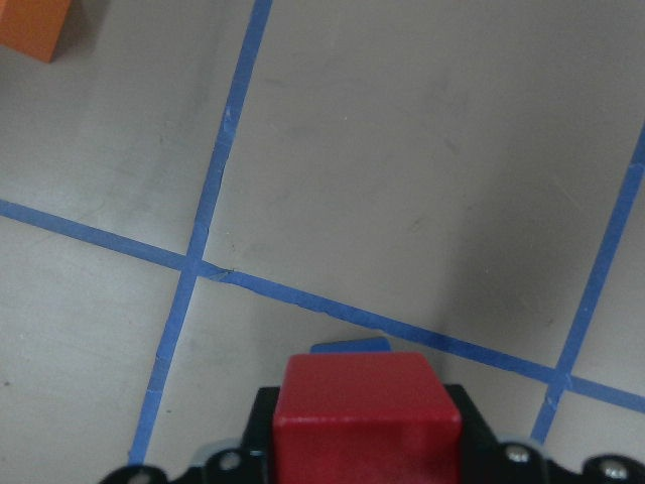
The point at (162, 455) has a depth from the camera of 300 millimetres.
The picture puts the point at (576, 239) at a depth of 280 millimetres.
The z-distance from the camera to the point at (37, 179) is 284 millimetres.
